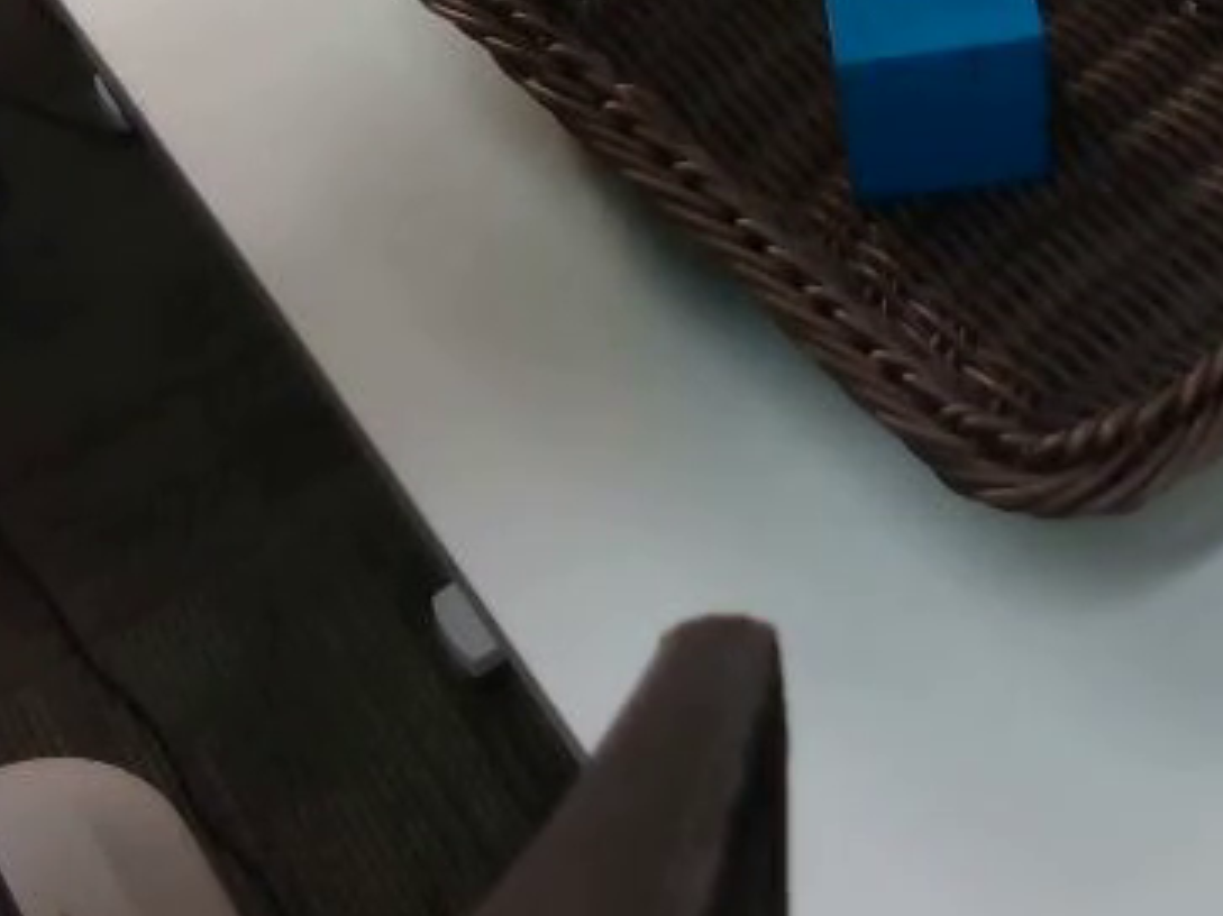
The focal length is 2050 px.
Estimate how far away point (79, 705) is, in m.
1.299
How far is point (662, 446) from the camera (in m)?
0.479
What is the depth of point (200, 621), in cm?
133.2
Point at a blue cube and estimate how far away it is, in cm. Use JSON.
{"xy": [938, 52], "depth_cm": 47.4}
